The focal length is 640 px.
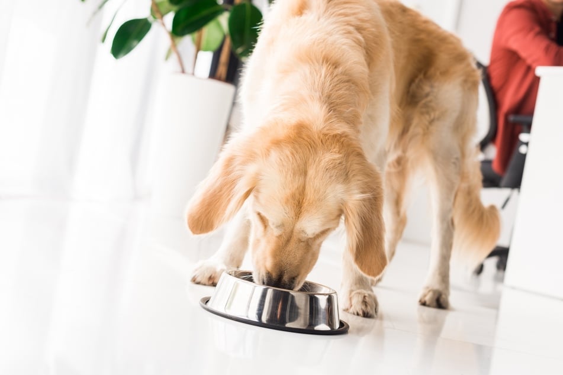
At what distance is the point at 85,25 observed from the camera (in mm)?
3711

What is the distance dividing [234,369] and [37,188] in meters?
2.70

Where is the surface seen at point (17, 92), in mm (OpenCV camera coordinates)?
(-1409, -507, 3395)

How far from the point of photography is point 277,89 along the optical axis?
199 centimetres

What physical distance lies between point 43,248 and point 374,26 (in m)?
1.41

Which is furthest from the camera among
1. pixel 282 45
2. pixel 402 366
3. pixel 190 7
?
pixel 190 7

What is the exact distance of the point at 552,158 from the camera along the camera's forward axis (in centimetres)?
358

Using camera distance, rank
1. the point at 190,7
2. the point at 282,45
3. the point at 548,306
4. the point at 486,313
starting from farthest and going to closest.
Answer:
the point at 190,7
the point at 548,306
the point at 486,313
the point at 282,45

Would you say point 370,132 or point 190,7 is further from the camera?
point 190,7

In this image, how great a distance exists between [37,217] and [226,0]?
314cm

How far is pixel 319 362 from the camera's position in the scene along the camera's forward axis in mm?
1479

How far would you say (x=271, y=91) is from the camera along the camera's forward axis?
6.62ft

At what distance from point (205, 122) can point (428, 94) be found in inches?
66.5

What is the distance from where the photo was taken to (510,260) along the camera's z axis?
3.73 m

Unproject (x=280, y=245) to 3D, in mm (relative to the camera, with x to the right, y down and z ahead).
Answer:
(-2, 149, 1645)

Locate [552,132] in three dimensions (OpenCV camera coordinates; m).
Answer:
(1.52, -0.31, 3.58)

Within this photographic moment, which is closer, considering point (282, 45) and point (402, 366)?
point (402, 366)

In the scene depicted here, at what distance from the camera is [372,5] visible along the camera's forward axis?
2436mm

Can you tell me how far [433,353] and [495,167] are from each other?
9.25 feet

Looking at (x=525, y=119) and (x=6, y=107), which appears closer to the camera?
(x=6, y=107)

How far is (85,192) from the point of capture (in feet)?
13.3

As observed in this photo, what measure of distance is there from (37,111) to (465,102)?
231cm

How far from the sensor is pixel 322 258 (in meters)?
3.60
